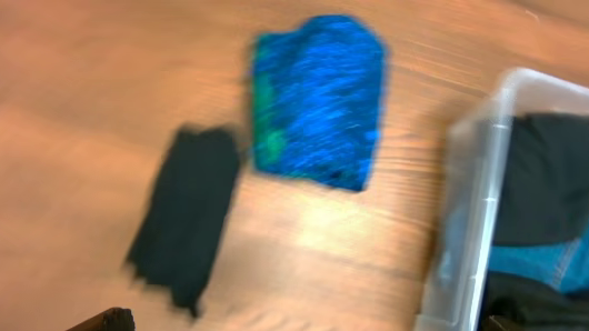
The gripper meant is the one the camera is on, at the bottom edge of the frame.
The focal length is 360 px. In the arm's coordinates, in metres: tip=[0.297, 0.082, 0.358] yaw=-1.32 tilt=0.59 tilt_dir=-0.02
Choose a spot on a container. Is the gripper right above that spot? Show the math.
Container: pixel (531, 92)
Where the gripper would land: (251, 259)
Error right in the image ~ 0.308 m
Error up in the image ~ 0.194 m
Image right, in the arm's axes = (cos(yaw), sin(yaw)) = (cos(-1.32), sin(-1.32)) = (0.248, -0.969)
Image up, in the arm's axes = (-sin(yaw), cos(yaw)) = (0.969, 0.248)
Move = error right * image right + error up * image up = 0.308 * (0.248, -0.969) + 0.194 * (0.969, 0.248) = (0.264, -0.250) m
Target = tip + move = (0.297, 0.082) + (0.264, -0.250) = (0.561, -0.168) m
Length of the move = sqrt(0.264**2 + (-0.250)**2) = 0.364 m
Lined up (within 0.02 m)? 0.364 >= 0.02, so no
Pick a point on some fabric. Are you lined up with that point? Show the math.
Fabric: pixel (319, 62)
Where the gripper would land: (251, 259)
Error right in the image ~ 0.071 m
Error up in the image ~ 0.234 m
Image right, in the arm's axes = (cos(yaw), sin(yaw)) = (cos(-1.32), sin(-1.32)) = (0.248, -0.969)
Image up, in the arm's axes = (-sin(yaw), cos(yaw)) = (0.969, 0.248)
Move = error right * image right + error up * image up = 0.071 * (0.248, -0.969) + 0.234 * (0.969, 0.248) = (0.244, -0.011) m
Target = tip + move = (0.297, 0.082) + (0.244, -0.011) = (0.541, 0.071) m
Length of the move = sqrt(0.244**2 + (-0.011)**2) = 0.244 m
Lined up (within 0.02 m)? 0.244 >= 0.02, so no
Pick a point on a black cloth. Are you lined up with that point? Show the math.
Black cloth: pixel (559, 162)
Where the gripper would land: (251, 259)
Error right in the image ~ 0.342 m
Error up in the image ~ 0.115 m
Image right, in the arm's axes = (cos(yaw), sin(yaw)) = (cos(-1.32), sin(-1.32)) = (0.248, -0.969)
Image up, in the arm's axes = (-sin(yaw), cos(yaw)) = (0.969, 0.248)
Move = error right * image right + error up * image up = 0.342 * (0.248, -0.969) + 0.115 * (0.969, 0.248) = (0.196, -0.303) m
Target = tip + move = (0.297, 0.082) + (0.196, -0.303) = (0.493, -0.221) m
Length of the move = sqrt(0.196**2 + (-0.303)**2) = 0.361 m
Lined up (within 0.02 m)? 0.361 >= 0.02, so no
